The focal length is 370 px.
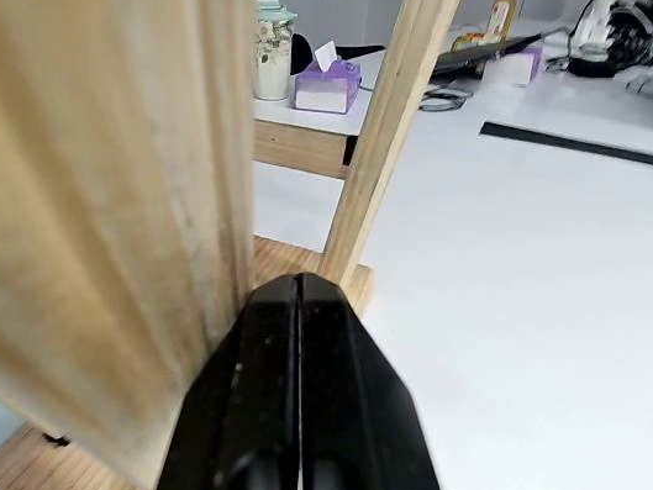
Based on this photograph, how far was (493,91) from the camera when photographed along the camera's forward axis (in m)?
0.779

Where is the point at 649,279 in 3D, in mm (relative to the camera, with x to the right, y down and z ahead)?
(268, 29, 325)

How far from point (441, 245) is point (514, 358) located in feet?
0.425

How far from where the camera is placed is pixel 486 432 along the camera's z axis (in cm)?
21.2

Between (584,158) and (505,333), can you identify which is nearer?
(505,333)

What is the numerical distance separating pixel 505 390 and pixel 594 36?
0.997 meters

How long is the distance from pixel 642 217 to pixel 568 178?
93 millimetres

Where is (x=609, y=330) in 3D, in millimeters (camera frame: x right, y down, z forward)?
(203, 62, 278)

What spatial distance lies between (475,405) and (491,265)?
14.4 cm

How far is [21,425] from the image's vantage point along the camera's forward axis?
0.204m

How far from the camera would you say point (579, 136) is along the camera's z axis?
0.585 m

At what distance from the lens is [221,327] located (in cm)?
7.8

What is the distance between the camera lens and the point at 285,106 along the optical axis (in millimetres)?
700

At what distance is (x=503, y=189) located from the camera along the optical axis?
1.480 ft

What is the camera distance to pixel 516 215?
1.329 ft

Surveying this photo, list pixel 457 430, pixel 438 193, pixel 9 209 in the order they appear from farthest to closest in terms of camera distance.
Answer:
pixel 438 193 → pixel 457 430 → pixel 9 209

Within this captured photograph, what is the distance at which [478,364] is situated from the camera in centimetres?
24.9

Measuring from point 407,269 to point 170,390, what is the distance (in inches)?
10.74

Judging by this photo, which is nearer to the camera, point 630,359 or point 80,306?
point 80,306

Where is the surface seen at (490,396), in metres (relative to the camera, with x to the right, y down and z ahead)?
(0.100, 0.093, 0.230)

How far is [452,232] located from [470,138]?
265 mm

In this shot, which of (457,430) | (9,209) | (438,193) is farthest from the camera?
(438,193)

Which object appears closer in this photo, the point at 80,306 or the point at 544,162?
the point at 80,306
